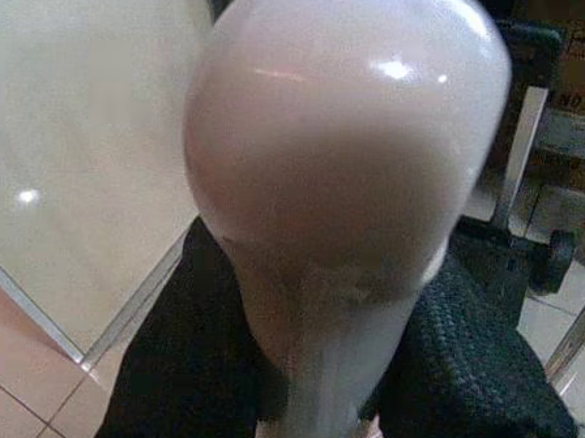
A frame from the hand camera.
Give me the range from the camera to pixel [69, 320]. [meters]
0.839 m

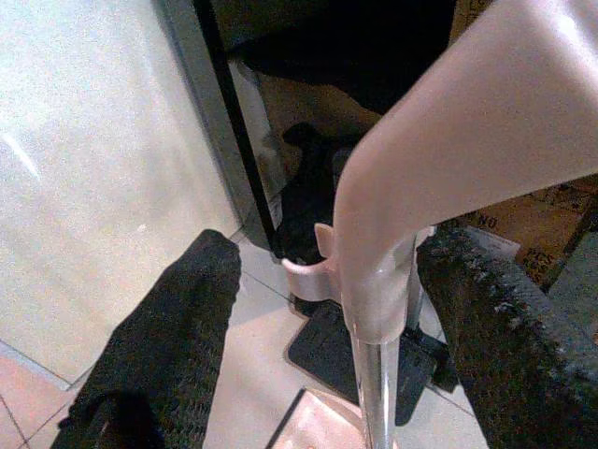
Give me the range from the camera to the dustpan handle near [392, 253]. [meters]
0.091 m

